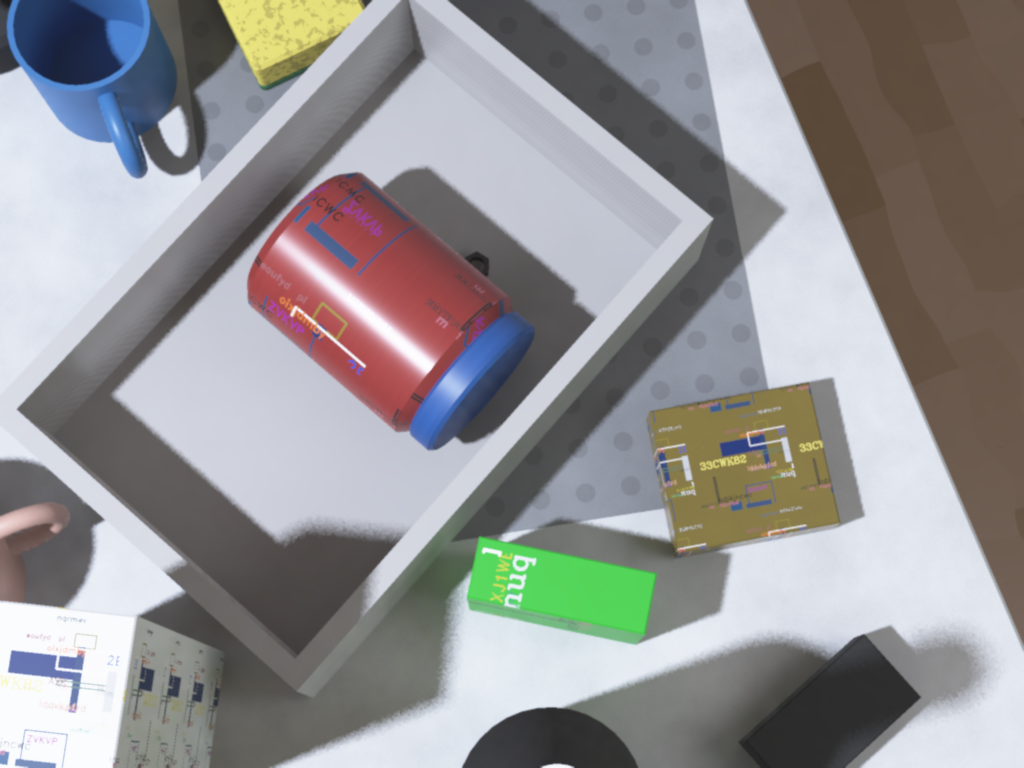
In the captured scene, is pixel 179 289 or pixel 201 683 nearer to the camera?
pixel 201 683

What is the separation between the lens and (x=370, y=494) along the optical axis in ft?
3.108

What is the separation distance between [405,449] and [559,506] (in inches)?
3.30

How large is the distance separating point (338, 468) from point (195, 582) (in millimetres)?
114

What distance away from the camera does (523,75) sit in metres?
0.917

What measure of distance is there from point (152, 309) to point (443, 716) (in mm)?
252

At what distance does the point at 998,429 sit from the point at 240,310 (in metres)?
0.832

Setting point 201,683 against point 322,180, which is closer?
point 201,683

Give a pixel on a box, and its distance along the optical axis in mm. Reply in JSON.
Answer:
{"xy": [742, 470], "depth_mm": 927}

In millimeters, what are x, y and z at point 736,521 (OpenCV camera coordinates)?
(111, 68, 921)

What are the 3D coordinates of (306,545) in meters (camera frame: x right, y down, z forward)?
(-0.104, 0.082, 0.942)

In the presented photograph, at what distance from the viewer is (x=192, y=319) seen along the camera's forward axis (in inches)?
38.03

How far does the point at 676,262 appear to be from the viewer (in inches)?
35.59

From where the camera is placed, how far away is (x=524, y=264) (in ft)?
3.189

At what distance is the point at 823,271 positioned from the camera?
3.201 feet

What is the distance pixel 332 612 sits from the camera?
935mm

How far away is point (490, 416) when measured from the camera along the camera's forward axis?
3.135ft
